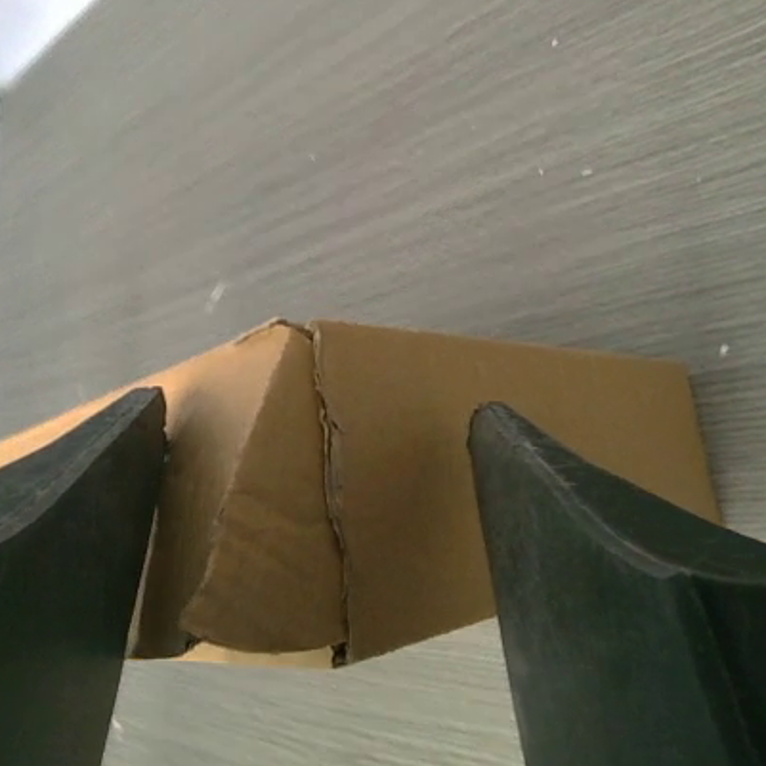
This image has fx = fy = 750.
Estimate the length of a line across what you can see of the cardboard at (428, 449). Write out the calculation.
Physical span ~ 5.9 cm
Opposite edges: (424, 639), (431, 335)
Span in pixels = sqrt((431 - 424)**2 + (639 - 335)**2) = 304 px
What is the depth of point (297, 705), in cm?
37.7
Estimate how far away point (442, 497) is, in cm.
14.7
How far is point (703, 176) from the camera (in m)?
0.269
